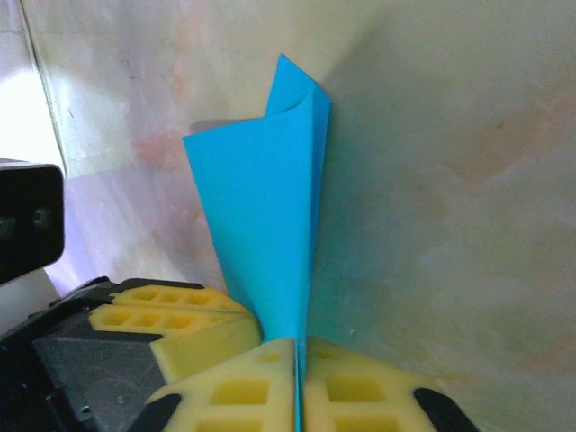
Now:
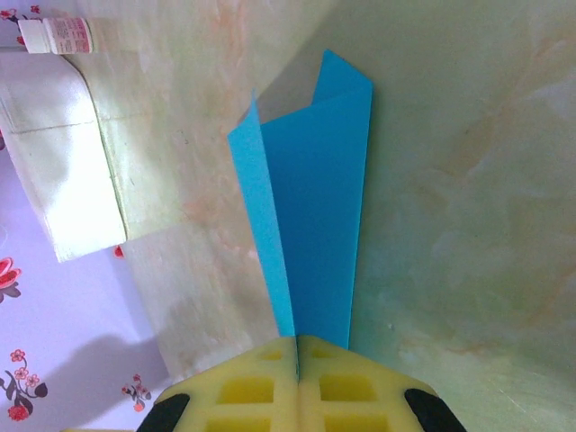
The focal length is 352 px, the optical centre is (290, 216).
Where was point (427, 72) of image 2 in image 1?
[462, 31]
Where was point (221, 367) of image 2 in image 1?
on the gripper
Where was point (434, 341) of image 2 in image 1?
[401, 359]
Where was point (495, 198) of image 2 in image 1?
[518, 218]
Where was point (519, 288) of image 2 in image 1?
[522, 329]
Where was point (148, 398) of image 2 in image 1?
hidden
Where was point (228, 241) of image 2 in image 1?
[175, 201]
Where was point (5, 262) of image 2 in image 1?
out of view
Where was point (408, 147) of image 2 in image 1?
[412, 131]
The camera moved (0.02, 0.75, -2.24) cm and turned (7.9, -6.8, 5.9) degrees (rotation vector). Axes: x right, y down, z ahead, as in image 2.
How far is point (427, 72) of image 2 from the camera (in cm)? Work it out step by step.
In image 1: (462, 31)
Lens distortion: small
Corrected for the turn = (462, 31) rotated by (-7.9, 6.8, -5.9) degrees = (486, 61)
Parallax in x = 486 - 427 = 59 px
Pixels from centre = 486 - 290 = 196 px
Depth = (focal length * move right - pixels from centre * move ahead) / parallax = (352 * 0.02 - 196 * (-2.24)) / 59 = (7.04 - (-439.04)) / 59 = 446.08 / 59 = 7.6 cm
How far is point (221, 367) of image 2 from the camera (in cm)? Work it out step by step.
In image 1: it moves with the camera, so can't triangulate
Depth: about 7.4 cm
